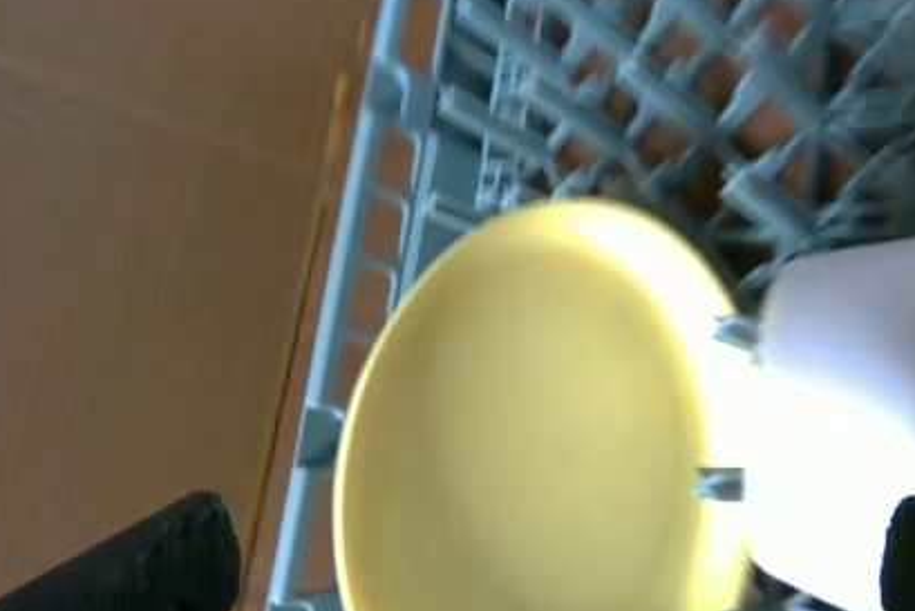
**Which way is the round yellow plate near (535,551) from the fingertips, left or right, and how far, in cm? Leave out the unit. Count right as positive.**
-0.4

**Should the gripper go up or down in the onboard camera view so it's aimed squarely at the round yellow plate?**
down

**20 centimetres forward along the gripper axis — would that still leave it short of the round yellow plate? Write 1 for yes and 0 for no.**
0

